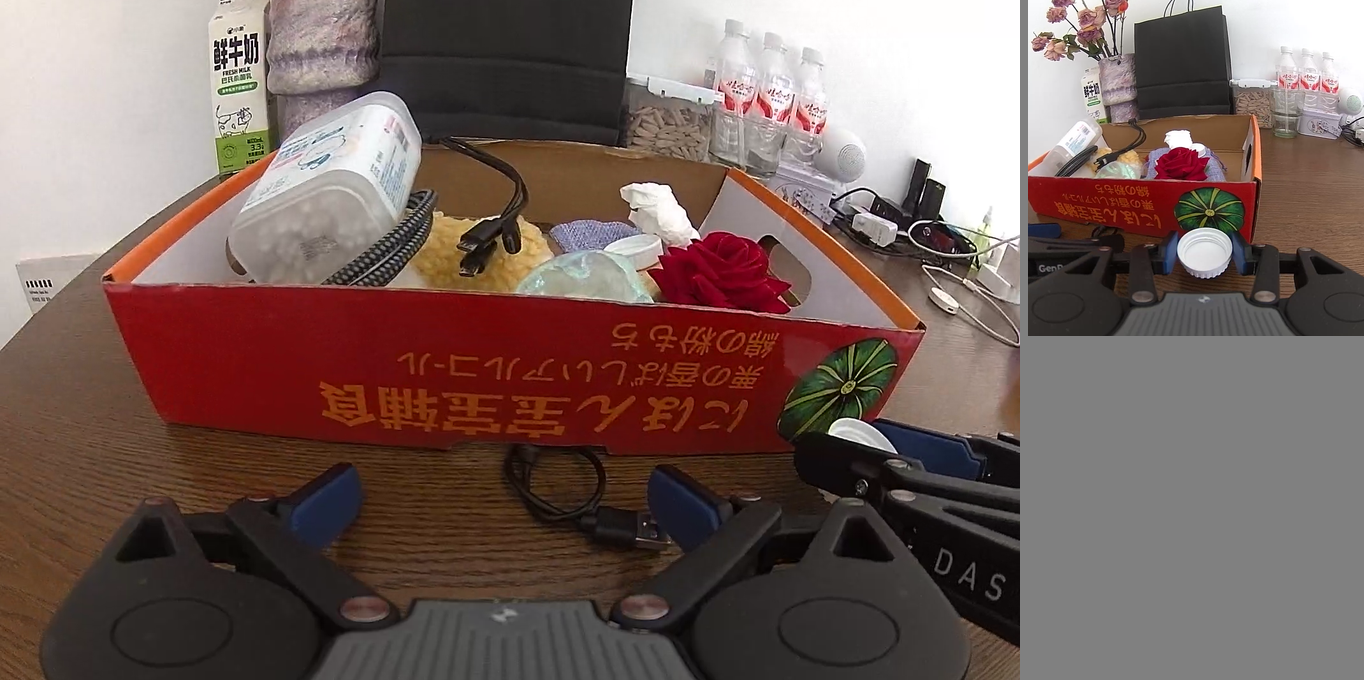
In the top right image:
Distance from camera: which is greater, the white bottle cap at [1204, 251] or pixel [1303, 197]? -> Pixel [1303, 197] is deeper.
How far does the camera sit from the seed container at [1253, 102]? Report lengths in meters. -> The camera is 0.479 meters from the seed container at [1253, 102].
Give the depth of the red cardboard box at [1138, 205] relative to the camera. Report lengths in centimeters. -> Maybe 17.9 centimeters.
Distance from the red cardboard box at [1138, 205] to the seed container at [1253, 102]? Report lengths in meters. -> Roughly 0.406 meters in a straight line.
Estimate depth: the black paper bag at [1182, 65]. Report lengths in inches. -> I'd estimate 18.9 inches.
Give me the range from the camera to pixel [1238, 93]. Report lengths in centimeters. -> I'd estimate 48.1 centimeters.
